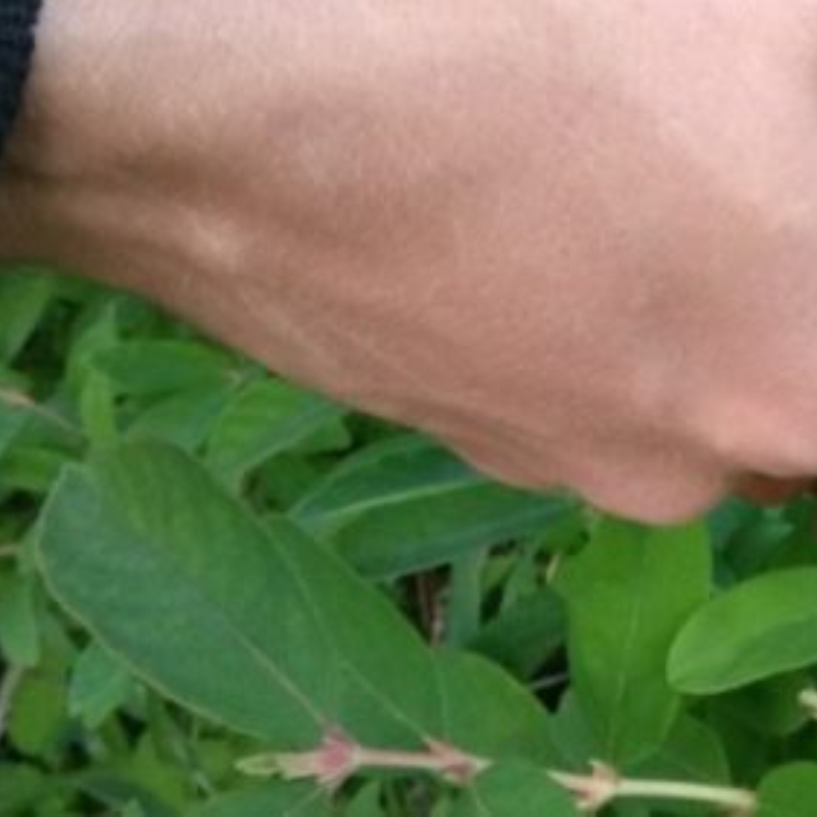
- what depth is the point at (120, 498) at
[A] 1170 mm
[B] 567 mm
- B
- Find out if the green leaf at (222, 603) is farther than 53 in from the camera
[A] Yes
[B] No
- B
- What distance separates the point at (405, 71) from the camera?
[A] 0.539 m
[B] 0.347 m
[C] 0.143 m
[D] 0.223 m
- A
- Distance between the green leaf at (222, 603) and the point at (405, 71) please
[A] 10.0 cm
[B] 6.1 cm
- A
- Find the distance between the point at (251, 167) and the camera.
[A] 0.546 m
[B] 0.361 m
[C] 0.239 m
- A
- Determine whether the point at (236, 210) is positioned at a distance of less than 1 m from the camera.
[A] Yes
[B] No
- A
